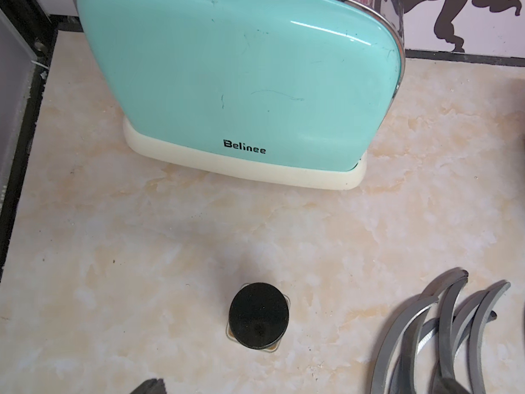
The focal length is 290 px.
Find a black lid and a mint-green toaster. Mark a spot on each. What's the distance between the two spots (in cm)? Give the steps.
Black lid: at (260, 312), depth ≈ 19.8 cm
Mint-green toaster: at (254, 81), depth ≈ 21.4 cm
Offset across the image ≈ 15.7 cm
Depth offset = 21.4 − 19.8 = 1.6 cm
Straight-line distance = √(offset across the image² + depth offset²) = √(15.7² + 1.6²) = 15.8 cm
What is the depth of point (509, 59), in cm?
50.0
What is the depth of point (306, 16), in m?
0.178
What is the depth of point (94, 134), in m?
0.328
